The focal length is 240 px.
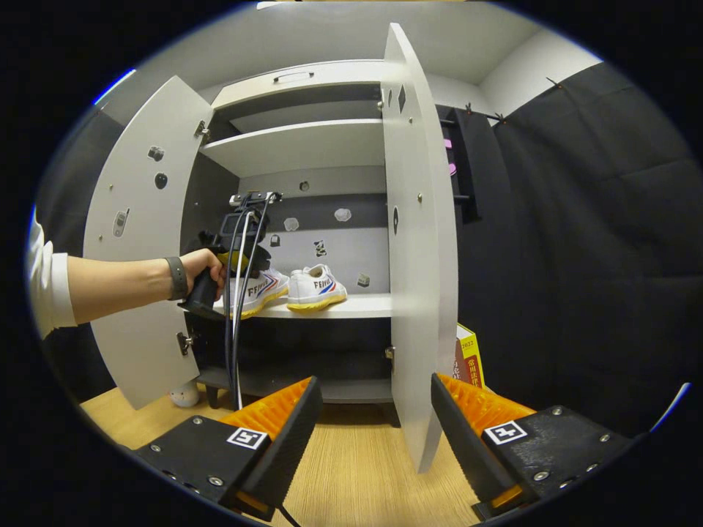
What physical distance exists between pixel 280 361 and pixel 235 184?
639 mm

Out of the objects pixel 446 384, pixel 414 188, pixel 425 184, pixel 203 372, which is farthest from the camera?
pixel 203 372

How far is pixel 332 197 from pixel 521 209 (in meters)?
0.780

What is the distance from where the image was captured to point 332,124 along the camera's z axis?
1.451 feet

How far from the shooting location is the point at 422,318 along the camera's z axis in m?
0.184

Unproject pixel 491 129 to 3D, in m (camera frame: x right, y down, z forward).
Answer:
(0.680, -0.774, 0.834)

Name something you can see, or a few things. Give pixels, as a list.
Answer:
- pale wood-grain floor [355, 468]
- white two-door shoe cabinet [414, 242]

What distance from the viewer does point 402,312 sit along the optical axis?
29.2cm

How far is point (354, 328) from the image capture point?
0.639 m

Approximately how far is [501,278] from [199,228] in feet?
3.448

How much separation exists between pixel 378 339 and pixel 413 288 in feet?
1.524

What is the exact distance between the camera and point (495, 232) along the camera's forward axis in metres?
0.811

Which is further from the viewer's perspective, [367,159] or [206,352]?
[367,159]

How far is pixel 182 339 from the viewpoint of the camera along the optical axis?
1.308ft

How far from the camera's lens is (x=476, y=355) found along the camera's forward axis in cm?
38.9

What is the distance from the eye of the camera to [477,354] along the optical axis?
38.9 cm

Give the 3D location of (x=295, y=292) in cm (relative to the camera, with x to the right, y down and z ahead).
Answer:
(-9.3, 5.4, 37.9)

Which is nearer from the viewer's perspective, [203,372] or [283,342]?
[203,372]
